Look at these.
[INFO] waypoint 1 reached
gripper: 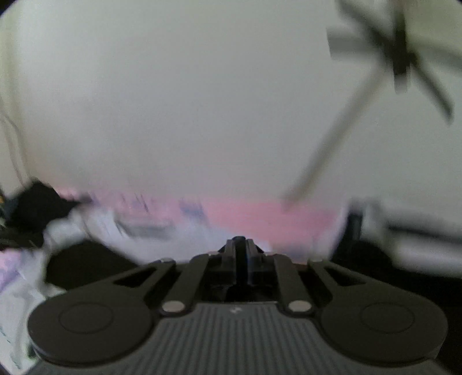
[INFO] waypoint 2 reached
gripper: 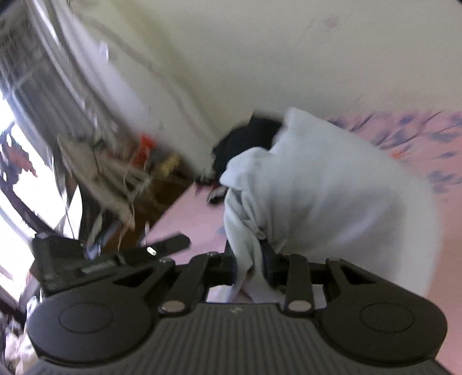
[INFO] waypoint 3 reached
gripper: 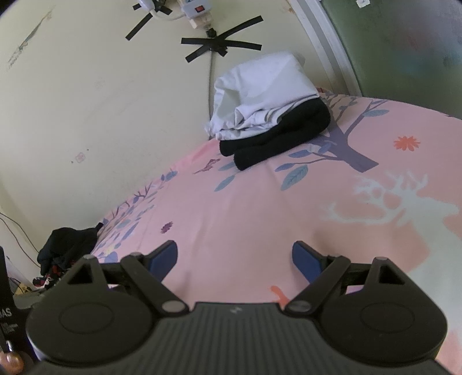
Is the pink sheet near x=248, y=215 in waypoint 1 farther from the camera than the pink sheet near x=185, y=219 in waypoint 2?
Nope.
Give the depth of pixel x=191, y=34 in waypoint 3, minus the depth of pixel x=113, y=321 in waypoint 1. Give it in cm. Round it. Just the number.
39
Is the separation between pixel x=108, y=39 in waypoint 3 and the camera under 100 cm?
Yep.
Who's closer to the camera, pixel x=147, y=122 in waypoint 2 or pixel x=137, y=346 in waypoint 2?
pixel x=137, y=346 in waypoint 2
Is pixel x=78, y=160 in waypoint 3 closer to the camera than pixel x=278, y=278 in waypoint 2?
Nope.
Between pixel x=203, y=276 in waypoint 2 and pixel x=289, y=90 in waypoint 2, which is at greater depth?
pixel x=289, y=90 in waypoint 2
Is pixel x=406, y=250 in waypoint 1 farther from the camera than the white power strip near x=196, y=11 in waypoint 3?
Nope.
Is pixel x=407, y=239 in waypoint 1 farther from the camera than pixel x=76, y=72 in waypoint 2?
Nope.
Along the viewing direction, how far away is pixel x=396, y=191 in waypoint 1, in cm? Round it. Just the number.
25
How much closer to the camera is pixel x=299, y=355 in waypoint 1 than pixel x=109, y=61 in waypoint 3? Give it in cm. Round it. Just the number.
39
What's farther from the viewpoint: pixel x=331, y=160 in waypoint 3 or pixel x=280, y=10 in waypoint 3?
pixel x=280, y=10 in waypoint 3
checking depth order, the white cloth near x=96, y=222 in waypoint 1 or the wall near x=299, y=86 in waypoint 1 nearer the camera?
wall
